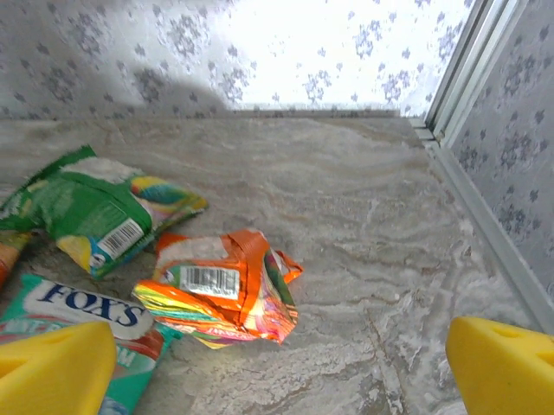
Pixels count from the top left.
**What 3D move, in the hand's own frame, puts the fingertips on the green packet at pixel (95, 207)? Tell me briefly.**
Go 15.3 cm left, 4.8 cm down and 18.6 cm forward.

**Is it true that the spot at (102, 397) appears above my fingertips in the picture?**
No.

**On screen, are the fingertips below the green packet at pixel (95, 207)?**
Yes.

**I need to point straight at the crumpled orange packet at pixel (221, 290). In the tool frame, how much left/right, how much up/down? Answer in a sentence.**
It's 3.4 cm left and 5.7 cm down in the gripper's frame.

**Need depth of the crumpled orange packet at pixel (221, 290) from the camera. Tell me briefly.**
About 20.0 cm.

